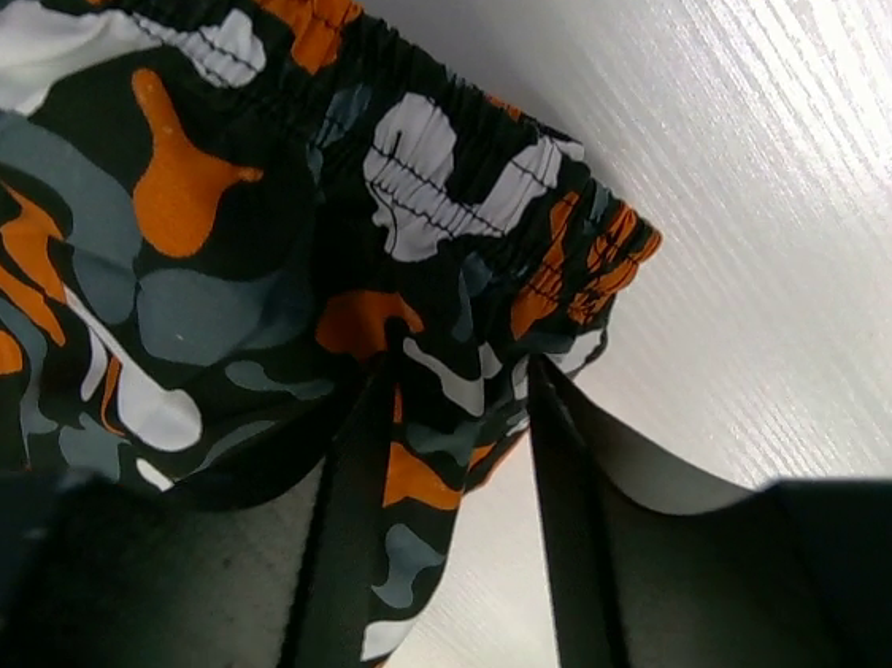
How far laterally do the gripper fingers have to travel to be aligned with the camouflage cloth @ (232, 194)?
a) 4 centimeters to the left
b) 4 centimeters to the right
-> a)
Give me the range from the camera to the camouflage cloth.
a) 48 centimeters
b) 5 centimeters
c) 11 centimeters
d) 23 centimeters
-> c)
